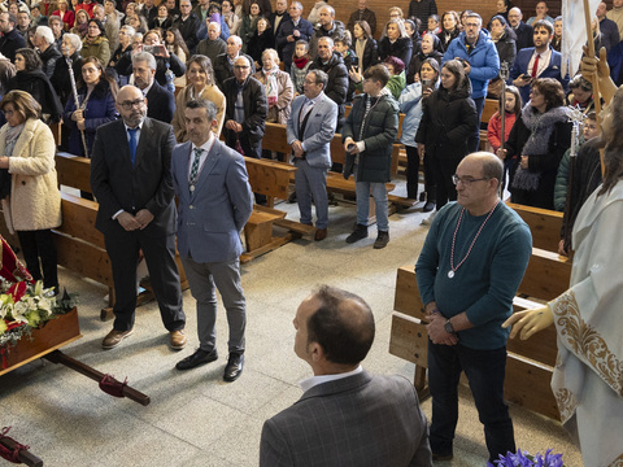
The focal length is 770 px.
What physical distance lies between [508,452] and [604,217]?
194 centimetres

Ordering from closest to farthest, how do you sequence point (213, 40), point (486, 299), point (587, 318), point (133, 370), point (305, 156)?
1. point (587, 318)
2. point (486, 299)
3. point (133, 370)
4. point (305, 156)
5. point (213, 40)

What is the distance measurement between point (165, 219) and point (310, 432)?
3354 mm

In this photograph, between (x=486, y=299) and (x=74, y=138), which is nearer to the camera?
(x=486, y=299)

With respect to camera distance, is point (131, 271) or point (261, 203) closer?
point (131, 271)

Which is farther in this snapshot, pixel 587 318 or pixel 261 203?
pixel 261 203

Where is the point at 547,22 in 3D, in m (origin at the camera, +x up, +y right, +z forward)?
(2.49, 2.76, 9.05)

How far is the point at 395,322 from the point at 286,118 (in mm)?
3902

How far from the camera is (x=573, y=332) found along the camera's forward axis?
7.21 feet

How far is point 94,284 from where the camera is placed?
626 centimetres

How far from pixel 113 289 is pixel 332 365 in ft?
12.5

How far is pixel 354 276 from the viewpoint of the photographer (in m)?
6.37

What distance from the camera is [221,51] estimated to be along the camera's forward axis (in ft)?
32.7

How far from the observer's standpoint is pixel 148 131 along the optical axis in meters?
4.82

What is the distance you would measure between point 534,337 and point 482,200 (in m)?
1.31

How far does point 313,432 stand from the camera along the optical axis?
75.3 inches

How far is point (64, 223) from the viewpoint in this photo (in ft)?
19.2

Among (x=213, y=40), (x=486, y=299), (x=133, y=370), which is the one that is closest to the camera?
(x=486, y=299)

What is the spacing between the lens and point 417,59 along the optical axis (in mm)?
10427

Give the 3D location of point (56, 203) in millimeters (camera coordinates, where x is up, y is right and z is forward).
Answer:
(222, -1814, 5443)

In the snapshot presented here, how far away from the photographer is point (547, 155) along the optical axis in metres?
5.73

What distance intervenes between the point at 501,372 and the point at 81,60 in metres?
6.35

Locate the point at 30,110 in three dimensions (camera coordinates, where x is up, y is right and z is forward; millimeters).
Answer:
(830, -1895, 5135)
